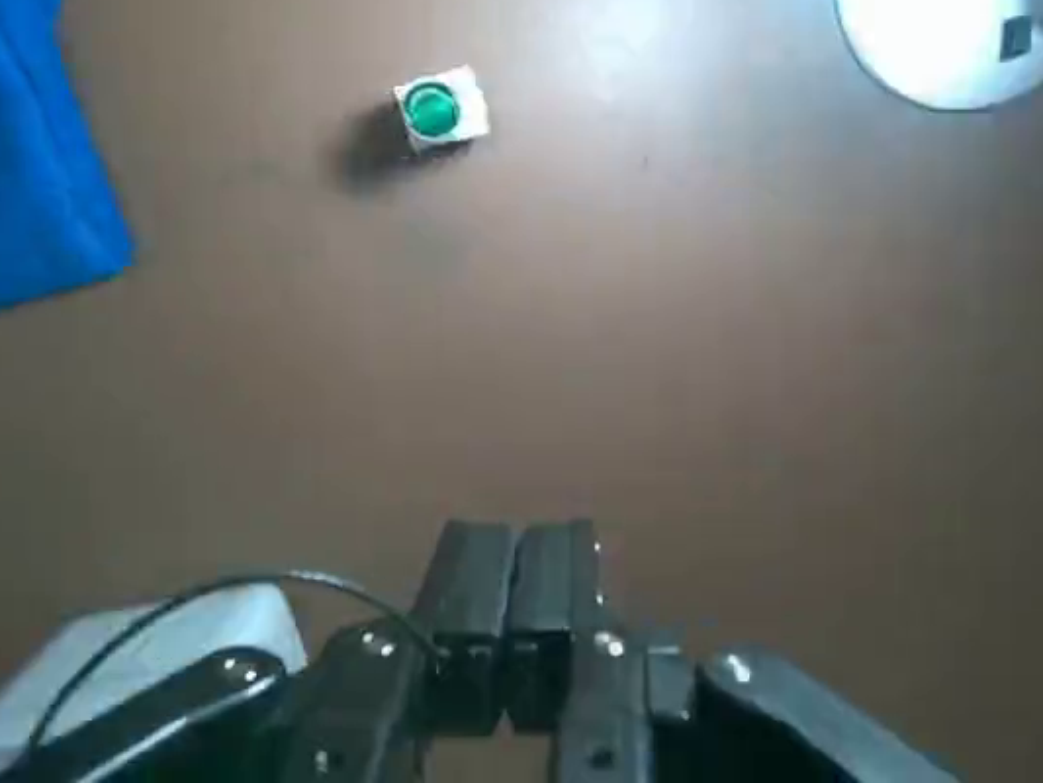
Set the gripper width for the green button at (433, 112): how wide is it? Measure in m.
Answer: approximately 0.023 meters
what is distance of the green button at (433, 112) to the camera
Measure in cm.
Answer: approximately 32.2 centimeters
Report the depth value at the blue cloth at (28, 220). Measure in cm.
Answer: approximately 36.8 centimeters
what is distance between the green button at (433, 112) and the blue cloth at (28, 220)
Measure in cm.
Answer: approximately 21.6 centimeters
